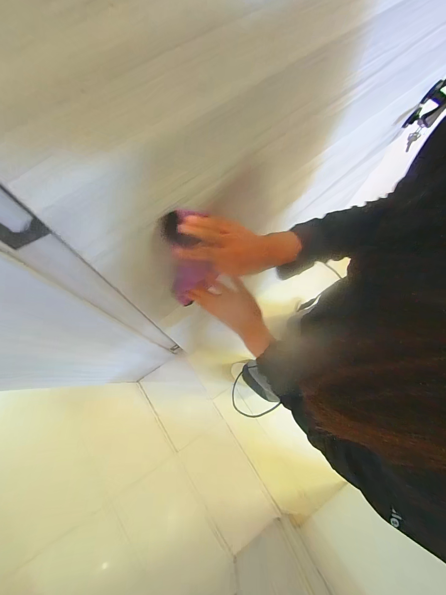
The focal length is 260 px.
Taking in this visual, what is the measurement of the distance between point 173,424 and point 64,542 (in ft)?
2.091

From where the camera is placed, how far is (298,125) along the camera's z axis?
1.090 feet

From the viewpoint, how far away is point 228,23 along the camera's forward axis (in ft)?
0.554

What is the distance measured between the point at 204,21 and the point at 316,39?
137 mm

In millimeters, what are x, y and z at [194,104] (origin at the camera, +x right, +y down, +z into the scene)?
(-22, -152, 202)

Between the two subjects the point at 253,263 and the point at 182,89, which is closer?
the point at 182,89

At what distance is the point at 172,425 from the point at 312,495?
68.8 cm

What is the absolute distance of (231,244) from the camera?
1.157ft

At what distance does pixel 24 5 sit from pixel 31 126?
49 millimetres

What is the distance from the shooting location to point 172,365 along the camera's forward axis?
1296 millimetres

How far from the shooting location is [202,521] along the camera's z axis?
1.155 m

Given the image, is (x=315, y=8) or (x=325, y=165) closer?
(x=315, y=8)

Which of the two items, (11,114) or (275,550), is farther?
(275,550)

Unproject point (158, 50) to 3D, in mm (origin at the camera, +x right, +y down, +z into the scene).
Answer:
(-39, -148, 153)

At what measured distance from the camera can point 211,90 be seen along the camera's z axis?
202 millimetres

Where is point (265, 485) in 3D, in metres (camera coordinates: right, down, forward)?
(0.192, 0.849, 1.156)

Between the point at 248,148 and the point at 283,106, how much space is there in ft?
0.174

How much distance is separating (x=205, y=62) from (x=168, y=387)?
127.3cm

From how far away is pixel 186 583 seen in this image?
3.308 feet

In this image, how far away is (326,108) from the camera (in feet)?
1.148

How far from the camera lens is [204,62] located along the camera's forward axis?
0.587 feet

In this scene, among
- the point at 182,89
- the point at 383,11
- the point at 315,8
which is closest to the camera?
the point at 182,89

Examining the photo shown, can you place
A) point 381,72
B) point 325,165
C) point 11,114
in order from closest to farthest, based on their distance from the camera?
point 11,114 → point 381,72 → point 325,165
